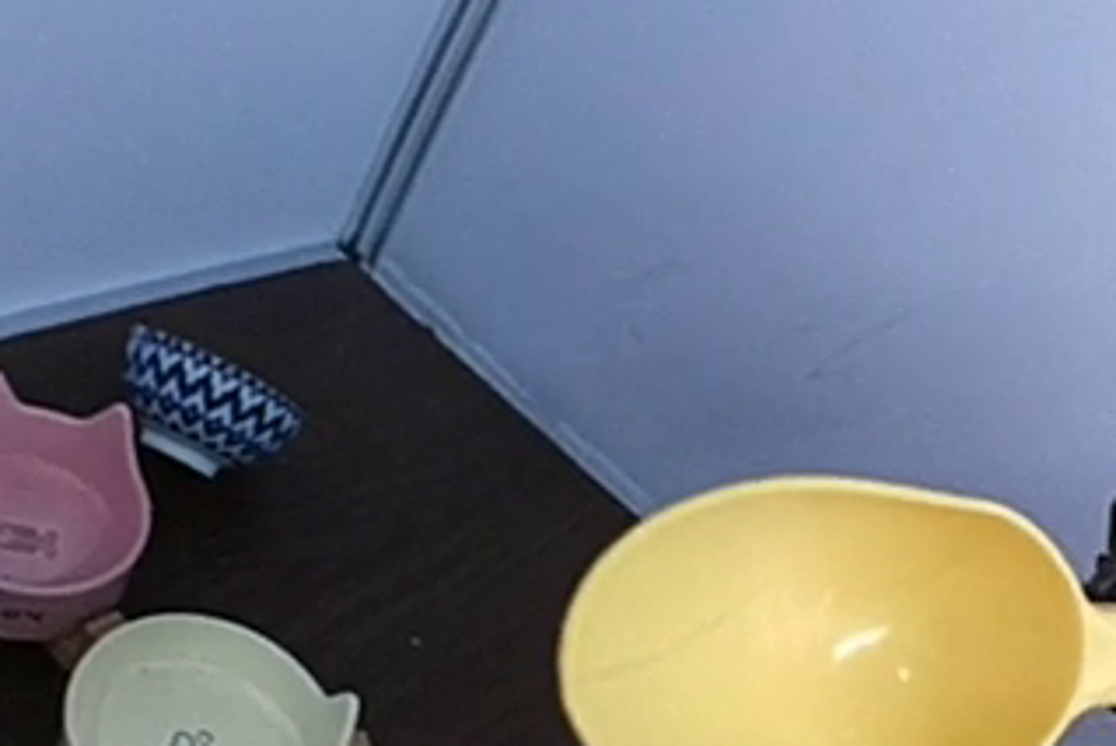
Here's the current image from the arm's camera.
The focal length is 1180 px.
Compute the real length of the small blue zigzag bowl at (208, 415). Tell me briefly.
99 mm, roughly.
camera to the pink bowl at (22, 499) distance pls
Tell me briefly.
Approximately 566 mm.
